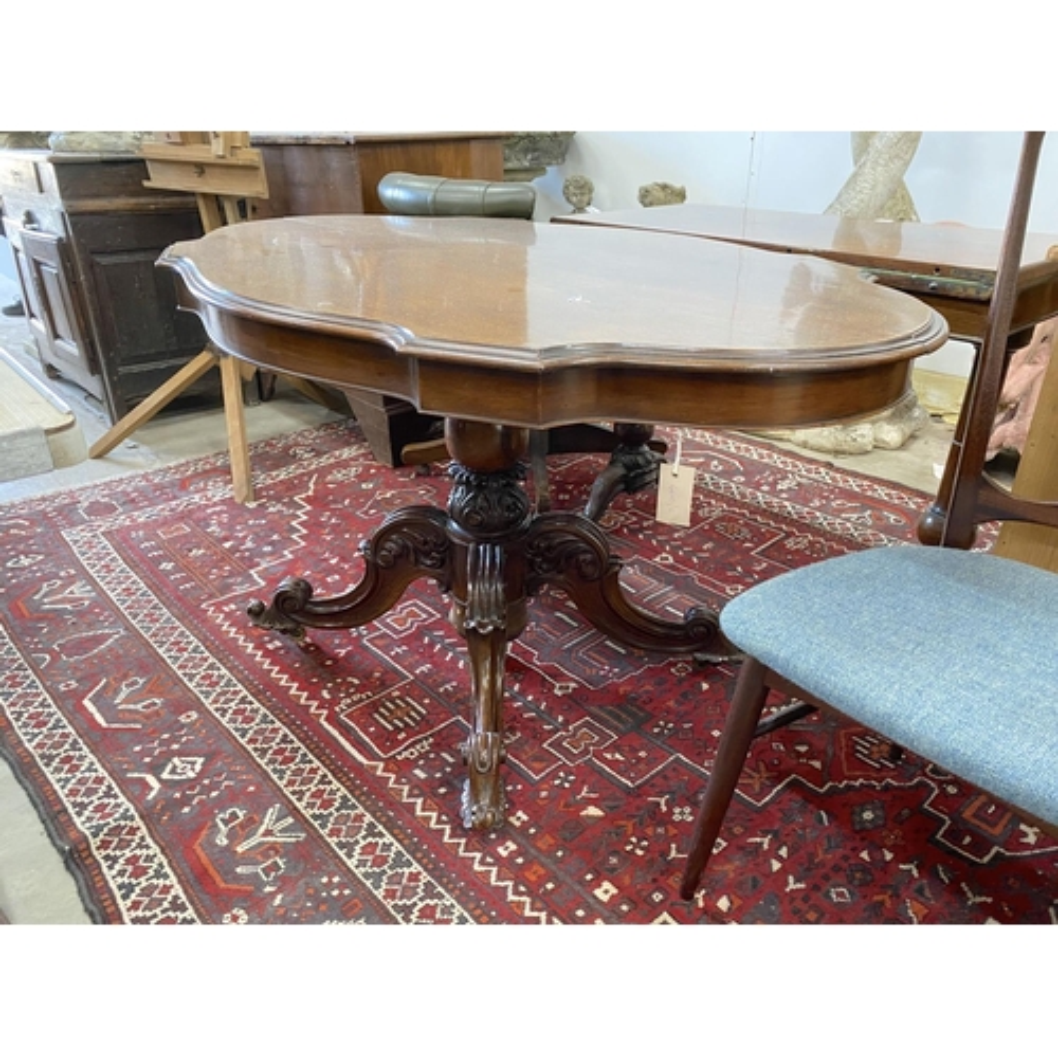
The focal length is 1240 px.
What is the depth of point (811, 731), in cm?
207.4
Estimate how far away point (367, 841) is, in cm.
185.3
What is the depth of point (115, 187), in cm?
316.9
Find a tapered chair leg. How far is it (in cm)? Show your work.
Position in the image: (726, 769)
Endpoints: (686, 898), (758, 661)
Size in pixels = √((758 − 686)² + (898 − 661)²) = 248 px
Physical size ≈ 33.0 cm
Distance from the camera = focal length × physical size / size in pixels = 1240 × 33.0 / 248 = 165.0 cm
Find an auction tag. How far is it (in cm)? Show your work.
Position in the image: (676, 491)
Endpoints: (673, 523), (678, 441)
Size in pixels = √((678 − 673)² + (523 − 441)²) = 82 px
Physical size ≈ 17.8 cm
Distance from the camera = focal length × physical size / size in pixels = 1240 × 17.8 / 82 = 269.2 cm
